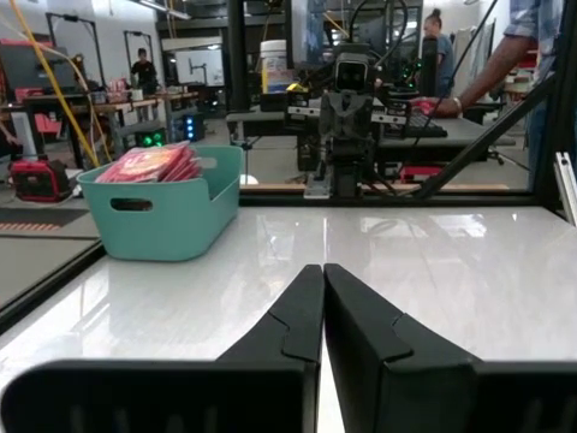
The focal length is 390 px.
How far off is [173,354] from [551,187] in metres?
0.68

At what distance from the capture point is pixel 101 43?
465.1 cm

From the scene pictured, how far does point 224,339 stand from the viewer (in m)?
0.38

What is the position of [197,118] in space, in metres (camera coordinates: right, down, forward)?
(-1.177, -1.267, 5.044)

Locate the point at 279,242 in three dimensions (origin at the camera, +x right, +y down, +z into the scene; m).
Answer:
(-0.014, 0.040, 0.596)

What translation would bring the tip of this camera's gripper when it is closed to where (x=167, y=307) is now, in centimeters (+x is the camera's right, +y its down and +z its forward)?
(-14.6, 8.2, 32.6)

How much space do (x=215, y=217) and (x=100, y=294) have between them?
18.9 centimetres

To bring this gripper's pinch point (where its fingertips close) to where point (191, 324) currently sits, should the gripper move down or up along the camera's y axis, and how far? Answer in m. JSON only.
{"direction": "down", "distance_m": 0.092}

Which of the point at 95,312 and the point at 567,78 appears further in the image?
the point at 567,78

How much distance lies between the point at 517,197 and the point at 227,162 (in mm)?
542

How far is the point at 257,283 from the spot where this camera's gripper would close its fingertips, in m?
0.38

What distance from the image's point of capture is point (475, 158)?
69.3 centimetres

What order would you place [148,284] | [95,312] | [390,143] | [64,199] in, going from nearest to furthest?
[95,312], [148,284], [390,143], [64,199]

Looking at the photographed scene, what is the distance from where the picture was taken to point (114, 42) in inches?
185.96

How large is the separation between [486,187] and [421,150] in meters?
0.28

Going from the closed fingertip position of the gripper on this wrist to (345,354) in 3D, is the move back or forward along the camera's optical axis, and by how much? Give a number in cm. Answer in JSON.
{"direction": "back", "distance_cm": 3.0}

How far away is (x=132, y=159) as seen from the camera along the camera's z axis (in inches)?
22.15

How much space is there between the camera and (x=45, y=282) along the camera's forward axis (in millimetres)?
474

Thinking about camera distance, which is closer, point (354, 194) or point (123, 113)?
point (354, 194)

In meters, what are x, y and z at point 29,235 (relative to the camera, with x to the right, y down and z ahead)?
(-1.973, 0.142, 2.933)

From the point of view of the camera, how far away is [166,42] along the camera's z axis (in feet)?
15.82

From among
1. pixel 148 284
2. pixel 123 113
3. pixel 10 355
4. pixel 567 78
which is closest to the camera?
pixel 10 355

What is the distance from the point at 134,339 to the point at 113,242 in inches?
7.67

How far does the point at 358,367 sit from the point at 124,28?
5622 mm

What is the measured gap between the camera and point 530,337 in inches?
14.15

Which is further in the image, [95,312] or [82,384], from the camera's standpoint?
[95,312]

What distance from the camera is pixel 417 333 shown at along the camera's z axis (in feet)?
0.22
